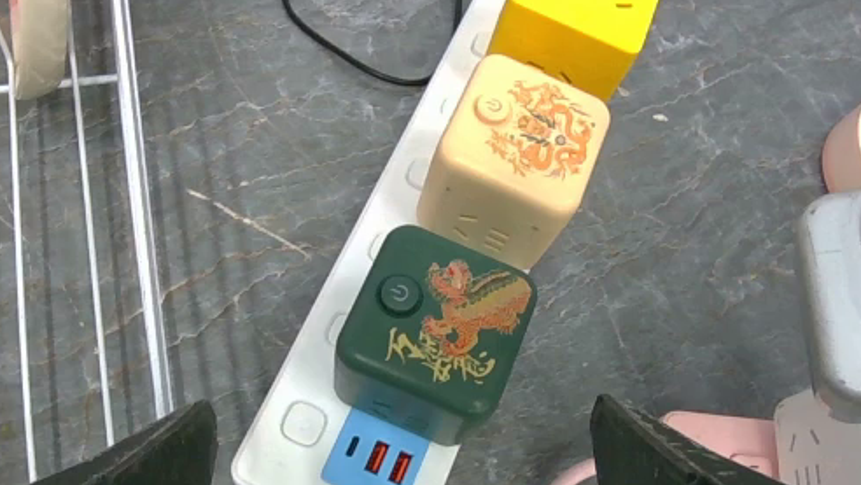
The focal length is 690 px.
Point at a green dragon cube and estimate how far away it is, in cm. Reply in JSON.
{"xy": [433, 331], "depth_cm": 22.4}
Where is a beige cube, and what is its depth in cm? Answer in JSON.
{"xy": [524, 139], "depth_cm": 25.3}
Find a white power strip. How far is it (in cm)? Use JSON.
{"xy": [286, 447], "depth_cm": 26.3}
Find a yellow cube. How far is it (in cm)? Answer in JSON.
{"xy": [578, 16], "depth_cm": 27.6}
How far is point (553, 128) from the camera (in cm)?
25.6
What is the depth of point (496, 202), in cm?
25.6
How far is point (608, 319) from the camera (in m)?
0.33
